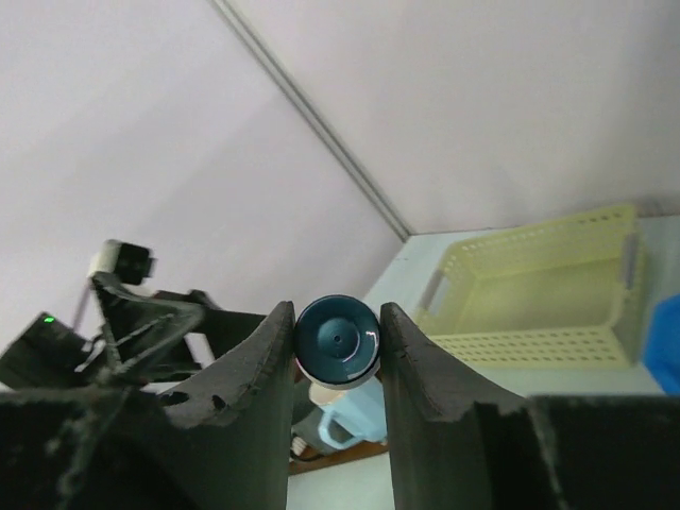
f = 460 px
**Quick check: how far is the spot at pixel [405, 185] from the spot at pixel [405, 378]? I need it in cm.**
About 94.3cm.

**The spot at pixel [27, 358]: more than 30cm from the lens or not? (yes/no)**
yes

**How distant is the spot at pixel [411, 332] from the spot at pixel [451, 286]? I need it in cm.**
67.0cm or so.

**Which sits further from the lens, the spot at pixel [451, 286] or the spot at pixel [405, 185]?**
It's the spot at pixel [405, 185].

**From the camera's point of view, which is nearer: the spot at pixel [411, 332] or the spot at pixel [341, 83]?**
the spot at pixel [411, 332]

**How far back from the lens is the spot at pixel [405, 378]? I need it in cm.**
I'd estimate 8.6cm.

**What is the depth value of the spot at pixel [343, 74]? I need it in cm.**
The depth is 87.2cm.

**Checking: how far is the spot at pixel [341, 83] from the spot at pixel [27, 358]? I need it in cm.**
I'd say 70.4cm.

